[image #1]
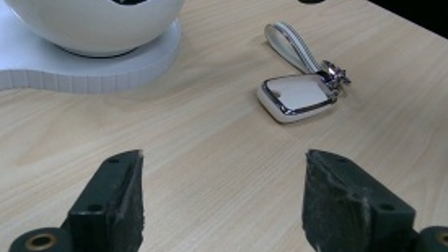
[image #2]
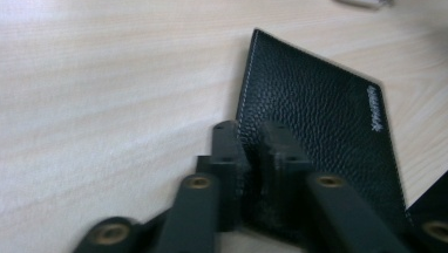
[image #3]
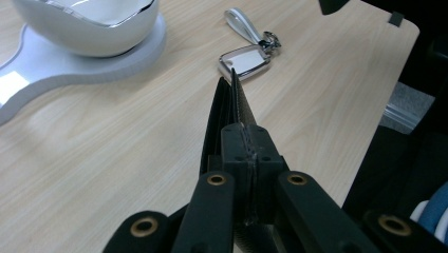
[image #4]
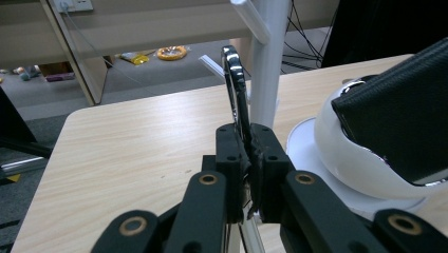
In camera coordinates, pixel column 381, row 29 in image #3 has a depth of 38.3 centimeters.
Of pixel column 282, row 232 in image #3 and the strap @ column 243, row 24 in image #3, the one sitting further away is the strap @ column 243, row 24 in image #3.
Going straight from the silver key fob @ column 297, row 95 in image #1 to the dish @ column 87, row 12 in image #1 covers 16.6 centimeters.
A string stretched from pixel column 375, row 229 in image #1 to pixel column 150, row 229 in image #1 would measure 13.7 centimeters.
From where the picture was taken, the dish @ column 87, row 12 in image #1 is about 21.2 centimeters away.
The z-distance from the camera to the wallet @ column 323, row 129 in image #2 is 12.0 centimeters.
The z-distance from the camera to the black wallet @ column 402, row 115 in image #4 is 19.5 centimeters.
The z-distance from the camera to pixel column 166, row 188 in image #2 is 10.5 centimeters.
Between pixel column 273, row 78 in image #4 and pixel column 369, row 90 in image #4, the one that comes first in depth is pixel column 273, row 78 in image #4.
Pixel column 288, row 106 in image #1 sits 27.6 centimeters from the camera.
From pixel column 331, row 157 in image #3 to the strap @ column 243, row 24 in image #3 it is 21.3 centimeters.
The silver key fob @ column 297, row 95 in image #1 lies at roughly 28.9 centimeters from the camera.
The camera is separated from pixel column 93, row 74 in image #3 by 25.0 centimeters.
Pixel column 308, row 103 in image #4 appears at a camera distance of 42.3 centimeters.
